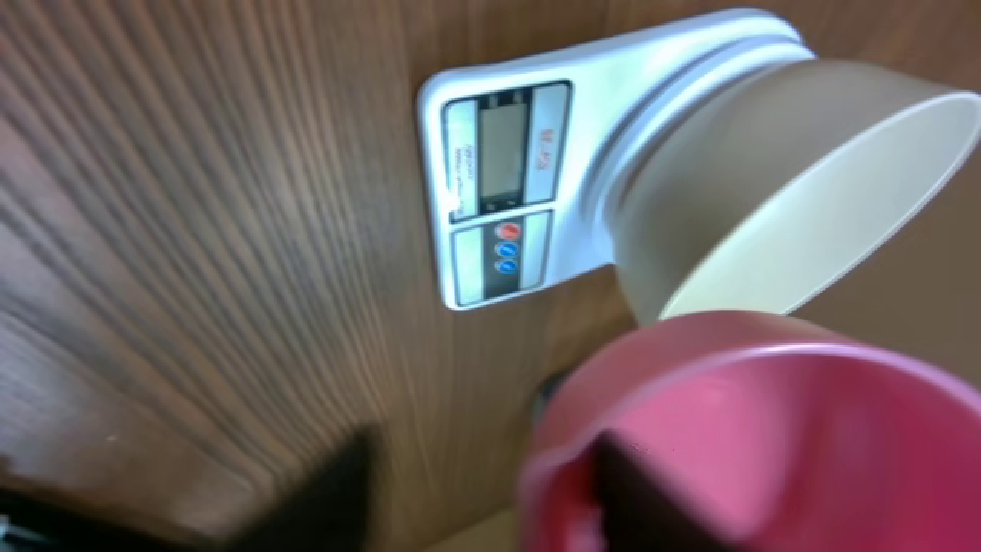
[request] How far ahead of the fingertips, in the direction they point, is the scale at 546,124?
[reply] 0.150 metres
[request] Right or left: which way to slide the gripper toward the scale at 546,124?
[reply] right
